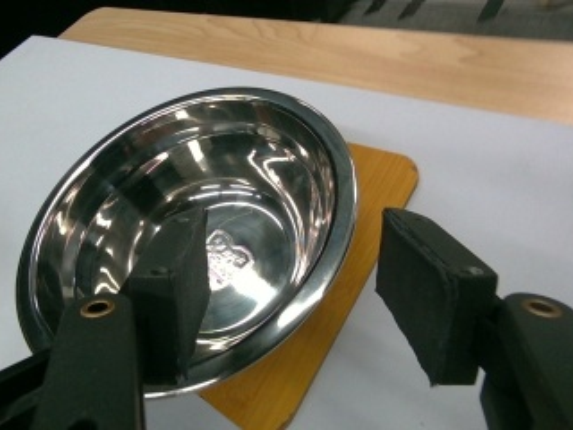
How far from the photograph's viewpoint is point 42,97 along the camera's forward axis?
1.106 ft

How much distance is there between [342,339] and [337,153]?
0.07m

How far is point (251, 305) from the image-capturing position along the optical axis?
0.16m

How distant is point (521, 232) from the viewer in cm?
16.5

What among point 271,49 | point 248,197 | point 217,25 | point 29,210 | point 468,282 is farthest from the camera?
point 217,25

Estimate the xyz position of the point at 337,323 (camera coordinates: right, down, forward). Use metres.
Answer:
(0.020, 0.043, 0.156)

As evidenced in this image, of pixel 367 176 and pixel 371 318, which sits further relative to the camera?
pixel 367 176

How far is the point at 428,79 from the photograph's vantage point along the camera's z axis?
261 millimetres

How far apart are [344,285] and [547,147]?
11.4 cm

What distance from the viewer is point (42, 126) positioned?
30.8cm

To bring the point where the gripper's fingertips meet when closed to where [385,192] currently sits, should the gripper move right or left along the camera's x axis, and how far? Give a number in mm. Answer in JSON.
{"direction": "right", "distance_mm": 45}

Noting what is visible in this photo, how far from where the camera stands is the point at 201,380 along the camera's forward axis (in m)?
0.09

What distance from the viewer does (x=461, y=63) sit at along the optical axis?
0.26m

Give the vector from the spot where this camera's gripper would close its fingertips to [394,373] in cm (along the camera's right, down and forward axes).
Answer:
(3.8, 5.2, 3.2)

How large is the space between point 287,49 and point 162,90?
10.8cm

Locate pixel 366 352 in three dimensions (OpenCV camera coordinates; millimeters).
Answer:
(30, 52, 151)

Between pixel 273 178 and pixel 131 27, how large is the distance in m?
0.35

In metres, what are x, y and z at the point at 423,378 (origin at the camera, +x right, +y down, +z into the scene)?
(0.049, 0.059, 0.142)

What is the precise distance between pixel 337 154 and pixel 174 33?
1.081 ft

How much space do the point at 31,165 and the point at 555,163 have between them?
0.33 meters

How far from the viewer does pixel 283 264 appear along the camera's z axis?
16.5cm

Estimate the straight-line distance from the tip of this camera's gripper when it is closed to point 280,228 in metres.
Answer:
0.06

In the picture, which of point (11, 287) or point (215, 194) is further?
point (11, 287)

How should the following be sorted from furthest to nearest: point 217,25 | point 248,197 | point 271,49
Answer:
point 217,25 > point 271,49 > point 248,197

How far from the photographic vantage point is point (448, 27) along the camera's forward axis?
1262 millimetres

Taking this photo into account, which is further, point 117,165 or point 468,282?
point 117,165

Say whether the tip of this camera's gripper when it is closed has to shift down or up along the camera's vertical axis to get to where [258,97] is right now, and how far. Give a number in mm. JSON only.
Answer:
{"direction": "up", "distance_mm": 59}
